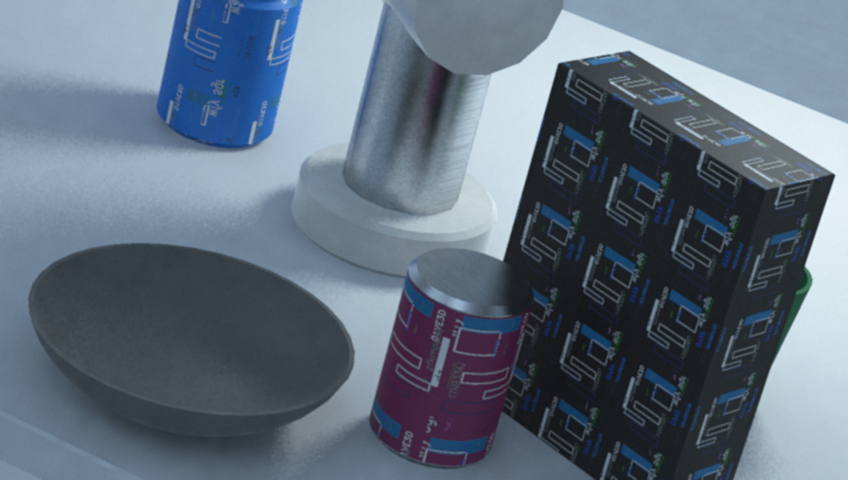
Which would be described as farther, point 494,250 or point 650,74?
point 494,250

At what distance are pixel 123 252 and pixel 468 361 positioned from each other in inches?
9.20

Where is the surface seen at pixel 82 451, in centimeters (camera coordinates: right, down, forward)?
(-18.9, 11.7, 149.9)

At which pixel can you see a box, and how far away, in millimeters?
(654, 271), 1539 millimeters

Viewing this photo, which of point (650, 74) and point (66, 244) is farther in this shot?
point (66, 244)

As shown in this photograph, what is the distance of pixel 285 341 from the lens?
1.621m

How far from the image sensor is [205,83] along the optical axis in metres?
1.853

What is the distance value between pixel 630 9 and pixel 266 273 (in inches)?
108.13

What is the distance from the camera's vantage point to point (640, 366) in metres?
1.559

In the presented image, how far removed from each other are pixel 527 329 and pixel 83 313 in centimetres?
26.3

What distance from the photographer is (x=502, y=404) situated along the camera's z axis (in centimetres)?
157.3

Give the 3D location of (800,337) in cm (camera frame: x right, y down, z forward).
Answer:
(25.4, 6.6, 183.0)

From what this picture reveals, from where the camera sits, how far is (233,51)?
6.039 feet

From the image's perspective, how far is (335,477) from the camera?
153.6 centimetres

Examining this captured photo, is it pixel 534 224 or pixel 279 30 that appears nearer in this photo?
pixel 534 224

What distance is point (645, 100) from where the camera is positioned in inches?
60.83

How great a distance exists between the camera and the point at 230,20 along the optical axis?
1.831 meters

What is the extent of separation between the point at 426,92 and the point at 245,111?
0.179m
